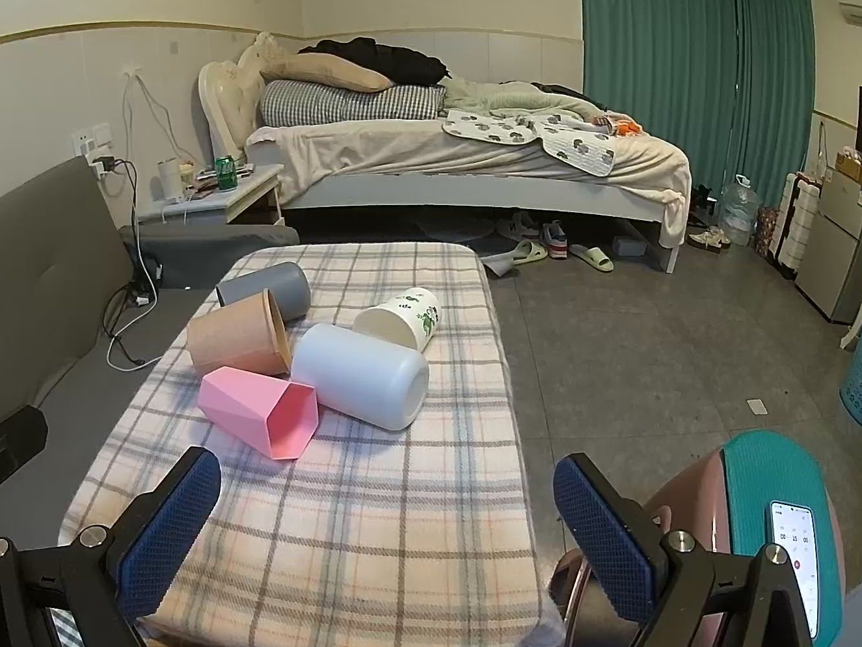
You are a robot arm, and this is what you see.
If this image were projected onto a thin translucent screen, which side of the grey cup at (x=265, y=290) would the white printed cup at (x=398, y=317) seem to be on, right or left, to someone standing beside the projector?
right
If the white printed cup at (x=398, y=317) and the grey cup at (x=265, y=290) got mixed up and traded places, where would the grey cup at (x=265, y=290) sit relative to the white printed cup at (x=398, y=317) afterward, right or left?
right
